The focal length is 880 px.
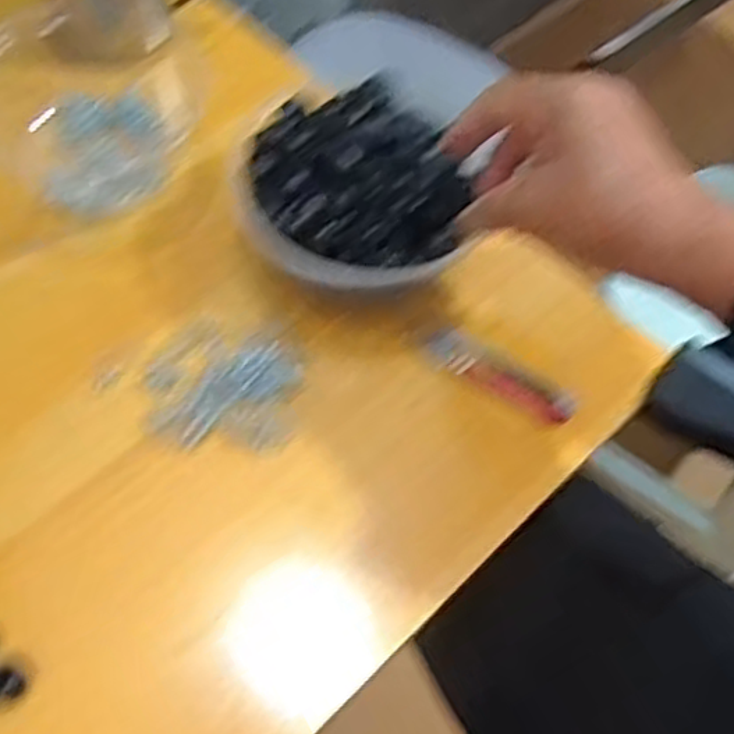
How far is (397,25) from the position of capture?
2.984 ft

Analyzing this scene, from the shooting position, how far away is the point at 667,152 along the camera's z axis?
1.224ft

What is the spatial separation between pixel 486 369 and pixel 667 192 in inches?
5.67

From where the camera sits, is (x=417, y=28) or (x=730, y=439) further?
(x=417, y=28)

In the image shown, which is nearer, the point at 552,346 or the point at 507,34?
the point at 552,346

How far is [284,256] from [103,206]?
14.5 cm

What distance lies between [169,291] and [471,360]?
17.7 centimetres

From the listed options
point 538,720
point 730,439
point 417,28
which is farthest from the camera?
point 417,28

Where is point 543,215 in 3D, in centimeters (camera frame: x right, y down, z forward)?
(7.9, -6.7, 39.4)

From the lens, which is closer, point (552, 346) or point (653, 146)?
point (653, 146)

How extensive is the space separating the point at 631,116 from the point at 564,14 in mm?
884

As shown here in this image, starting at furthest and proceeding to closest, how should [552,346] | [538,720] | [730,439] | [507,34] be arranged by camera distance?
[507,34] → [552,346] → [538,720] → [730,439]

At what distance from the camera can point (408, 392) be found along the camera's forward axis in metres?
0.496

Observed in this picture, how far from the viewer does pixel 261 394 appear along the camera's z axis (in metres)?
0.456

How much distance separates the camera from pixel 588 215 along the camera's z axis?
1.257 ft

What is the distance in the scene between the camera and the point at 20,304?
0.491 m

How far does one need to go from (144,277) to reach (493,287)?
0.200m

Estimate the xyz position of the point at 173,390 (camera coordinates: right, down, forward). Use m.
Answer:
(-0.102, 0.013, 0.463)

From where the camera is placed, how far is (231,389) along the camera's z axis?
0.453 metres

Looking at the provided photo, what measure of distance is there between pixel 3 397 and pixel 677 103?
1.085m

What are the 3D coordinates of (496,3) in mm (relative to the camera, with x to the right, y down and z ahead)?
(169, -472, 1158)

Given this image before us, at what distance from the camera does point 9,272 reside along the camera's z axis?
498 mm

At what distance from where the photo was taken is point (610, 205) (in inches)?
14.88
